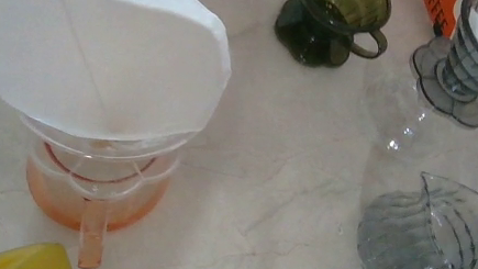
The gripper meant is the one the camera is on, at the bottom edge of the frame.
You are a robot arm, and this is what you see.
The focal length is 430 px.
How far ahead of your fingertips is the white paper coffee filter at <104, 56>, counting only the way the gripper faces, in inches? About 5.7 inches.
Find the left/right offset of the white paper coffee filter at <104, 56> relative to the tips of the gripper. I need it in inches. Roughly 3.7 inches left.
